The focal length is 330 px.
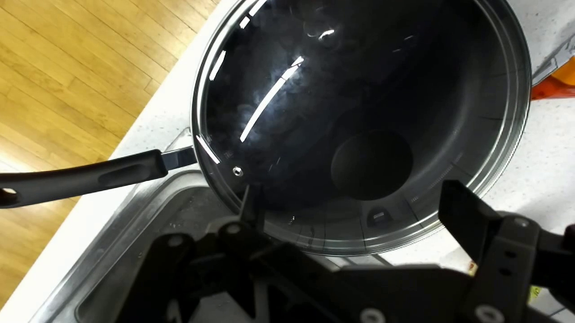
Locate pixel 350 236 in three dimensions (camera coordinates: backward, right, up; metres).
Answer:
(-0.352, 0.065, -0.080)

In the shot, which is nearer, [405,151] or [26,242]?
[405,151]

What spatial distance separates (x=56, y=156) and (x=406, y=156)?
1.568 m

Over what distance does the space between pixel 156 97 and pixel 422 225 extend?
299 mm

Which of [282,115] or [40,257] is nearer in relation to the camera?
[282,115]

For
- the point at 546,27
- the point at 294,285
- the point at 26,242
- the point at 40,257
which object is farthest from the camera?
the point at 26,242

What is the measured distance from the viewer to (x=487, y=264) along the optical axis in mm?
90

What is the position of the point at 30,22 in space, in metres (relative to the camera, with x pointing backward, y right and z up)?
(-1.140, -0.897, 0.483)

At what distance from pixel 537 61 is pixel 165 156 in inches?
13.89

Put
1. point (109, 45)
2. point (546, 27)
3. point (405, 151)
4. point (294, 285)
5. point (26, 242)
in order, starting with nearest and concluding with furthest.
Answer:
1. point (294, 285)
2. point (405, 151)
3. point (546, 27)
4. point (109, 45)
5. point (26, 242)

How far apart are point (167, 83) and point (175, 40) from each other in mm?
948

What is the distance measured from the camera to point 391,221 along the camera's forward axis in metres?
0.356

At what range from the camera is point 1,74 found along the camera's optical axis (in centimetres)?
122.7

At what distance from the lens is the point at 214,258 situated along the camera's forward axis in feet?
0.371

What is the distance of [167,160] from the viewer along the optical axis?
28.6cm

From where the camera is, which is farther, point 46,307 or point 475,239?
point 46,307

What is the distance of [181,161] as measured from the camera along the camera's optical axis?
0.965ft

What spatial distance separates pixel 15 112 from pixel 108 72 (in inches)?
17.13

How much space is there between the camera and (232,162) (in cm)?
29.3

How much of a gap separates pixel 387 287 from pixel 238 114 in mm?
224

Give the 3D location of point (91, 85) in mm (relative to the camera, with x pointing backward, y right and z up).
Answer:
(-1250, -751, 291)

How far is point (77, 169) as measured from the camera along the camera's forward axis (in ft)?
0.897

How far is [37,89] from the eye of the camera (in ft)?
4.119
